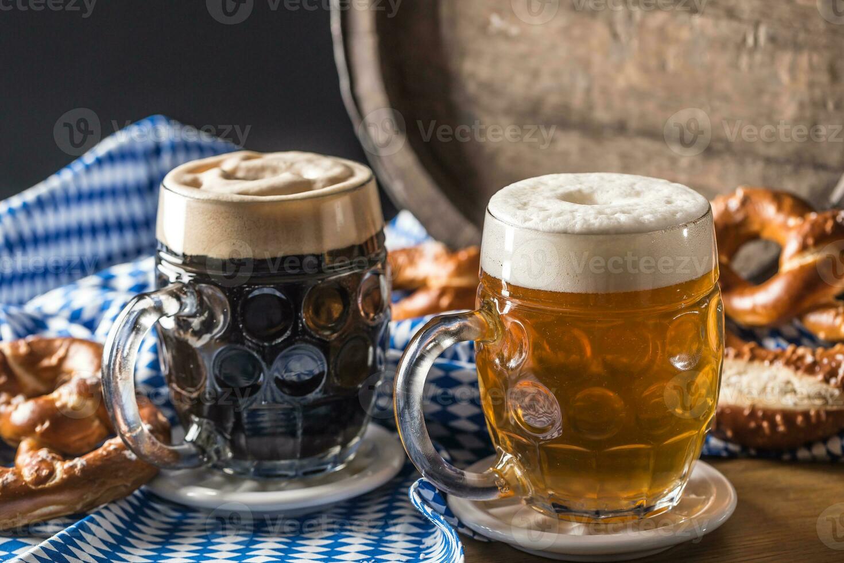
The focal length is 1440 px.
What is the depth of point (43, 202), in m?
0.908
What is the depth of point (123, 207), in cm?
94.6
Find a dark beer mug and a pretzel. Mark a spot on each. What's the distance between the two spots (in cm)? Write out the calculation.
Dark beer mug: pixel (260, 314), depth ≈ 62.1 cm
Pretzel: pixel (434, 278), depth ≈ 83.2 cm
Offset in the image plane ≈ 7.8 cm
Depth offset = 83.2 - 62.1 = 21.1 cm
Total distance = √(offset in the image plane² + depth offset²) = √(7.8² + 21.1²) = 22.5 cm
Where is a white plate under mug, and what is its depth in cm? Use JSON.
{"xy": [286, 492], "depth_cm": 63.8}
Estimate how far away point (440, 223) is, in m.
0.945
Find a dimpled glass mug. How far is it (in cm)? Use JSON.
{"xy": [585, 349], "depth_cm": 55.8}
